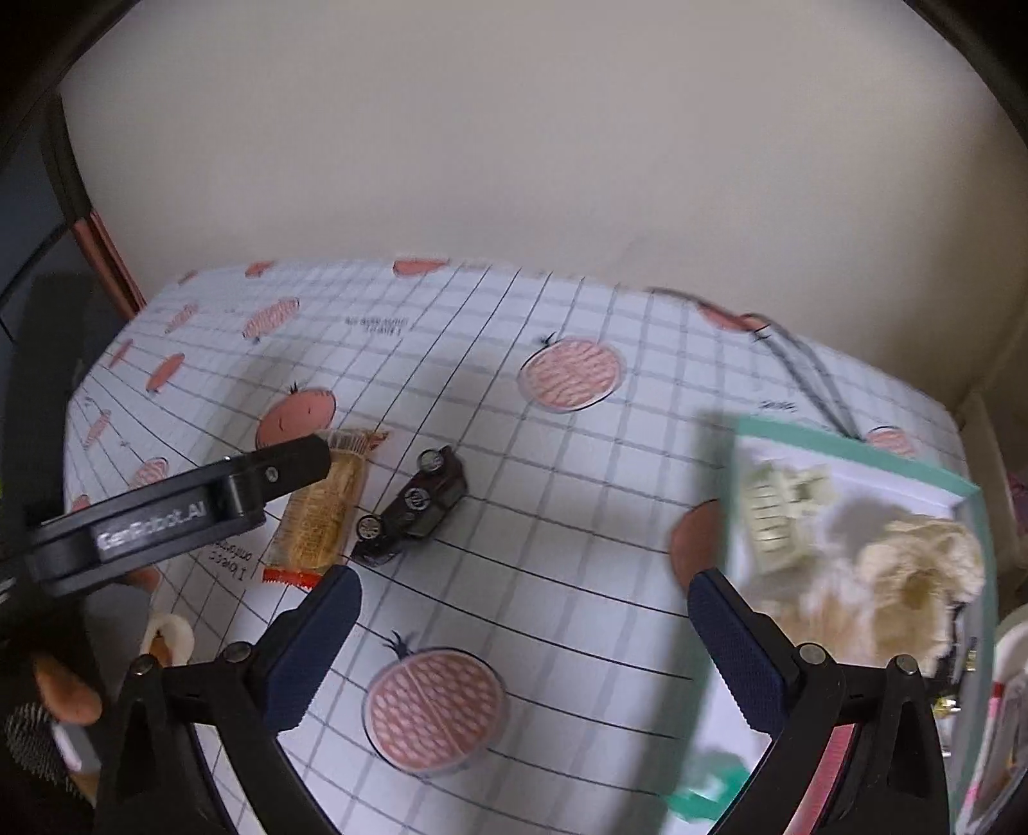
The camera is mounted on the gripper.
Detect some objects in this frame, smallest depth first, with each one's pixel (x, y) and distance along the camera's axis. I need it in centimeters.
1. red object: [430, 711]; 15.0 cm
2. packaged snack bar: [309, 538]; 17.7 cm
3. black toy car: [439, 482]; 18.3 cm
4. red object: [694, 546]; 18.4 cm
5. red object: [567, 374]; 25.4 cm
6. red object: [717, 316]; 27.8 cm
7. red object: [264, 322]; 33.7 cm
8. red object: [418, 267]; 35.0 cm

